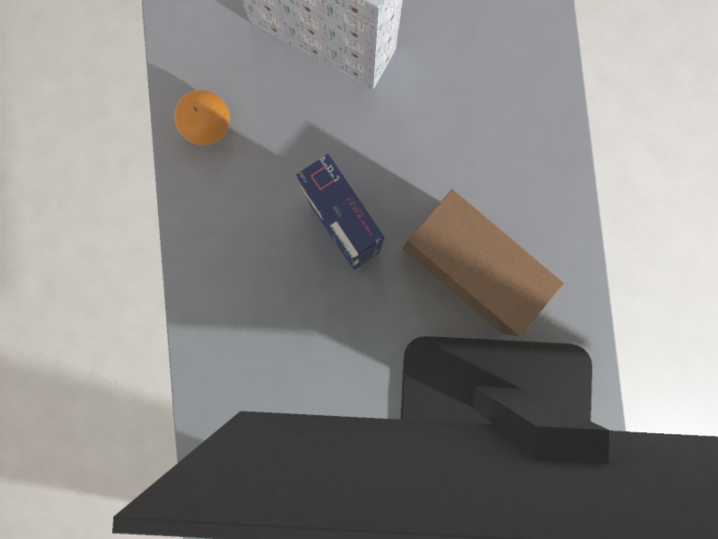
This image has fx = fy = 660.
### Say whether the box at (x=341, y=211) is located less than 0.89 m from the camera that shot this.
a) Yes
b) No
a

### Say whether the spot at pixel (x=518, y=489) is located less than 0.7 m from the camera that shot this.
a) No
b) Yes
b

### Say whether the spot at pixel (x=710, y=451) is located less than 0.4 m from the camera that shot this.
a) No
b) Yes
a

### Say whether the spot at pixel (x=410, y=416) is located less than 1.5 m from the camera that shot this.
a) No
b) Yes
b

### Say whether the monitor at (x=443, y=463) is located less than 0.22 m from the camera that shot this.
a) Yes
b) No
b

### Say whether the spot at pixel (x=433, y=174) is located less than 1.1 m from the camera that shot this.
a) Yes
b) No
a

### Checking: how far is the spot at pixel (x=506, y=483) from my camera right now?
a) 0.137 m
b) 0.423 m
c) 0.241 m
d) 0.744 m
b

